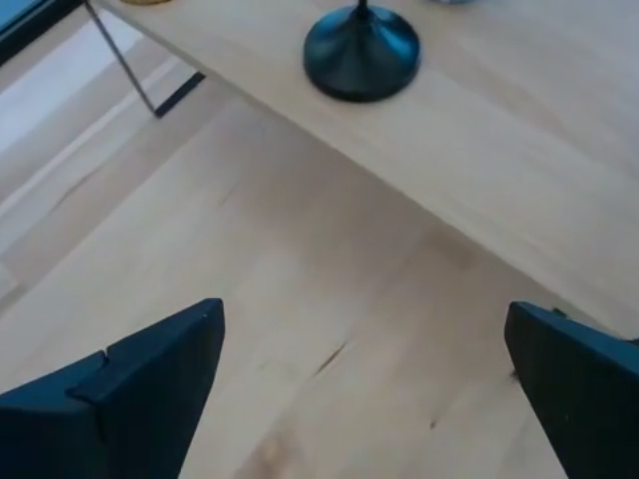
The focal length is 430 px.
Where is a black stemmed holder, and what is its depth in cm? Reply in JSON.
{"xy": [362, 41], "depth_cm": 23.2}
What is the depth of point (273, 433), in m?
0.318
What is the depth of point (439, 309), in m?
0.345
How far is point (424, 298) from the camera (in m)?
0.349
